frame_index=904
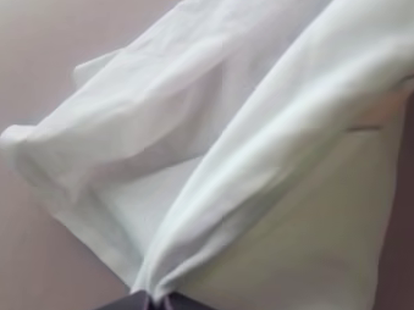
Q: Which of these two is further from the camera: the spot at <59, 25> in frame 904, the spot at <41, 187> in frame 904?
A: the spot at <59, 25> in frame 904
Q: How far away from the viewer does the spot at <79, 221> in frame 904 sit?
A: approximately 30 cm
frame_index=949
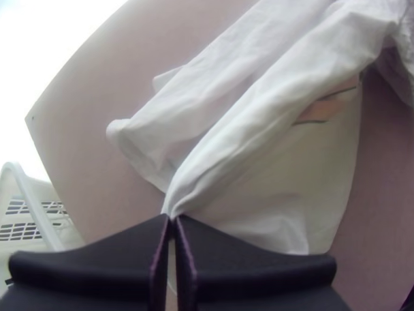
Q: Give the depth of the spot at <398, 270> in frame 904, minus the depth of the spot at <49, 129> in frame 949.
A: -7 cm
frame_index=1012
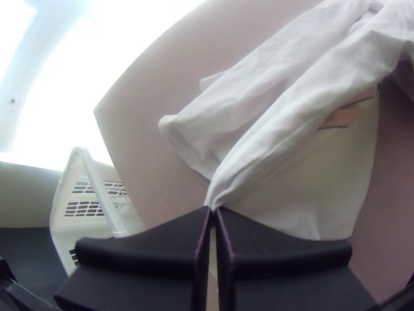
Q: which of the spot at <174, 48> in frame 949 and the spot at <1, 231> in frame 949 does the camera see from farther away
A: the spot at <1, 231> in frame 949
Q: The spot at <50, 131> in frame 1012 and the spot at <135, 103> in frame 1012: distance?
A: approximately 40 cm
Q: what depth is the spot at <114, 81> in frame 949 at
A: approximately 32 cm
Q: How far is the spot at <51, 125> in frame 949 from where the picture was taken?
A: approximately 34 cm
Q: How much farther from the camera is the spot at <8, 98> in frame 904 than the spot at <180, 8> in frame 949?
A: 5 cm
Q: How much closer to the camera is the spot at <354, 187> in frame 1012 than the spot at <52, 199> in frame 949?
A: 14 cm
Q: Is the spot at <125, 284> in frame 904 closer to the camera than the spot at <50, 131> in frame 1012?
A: yes
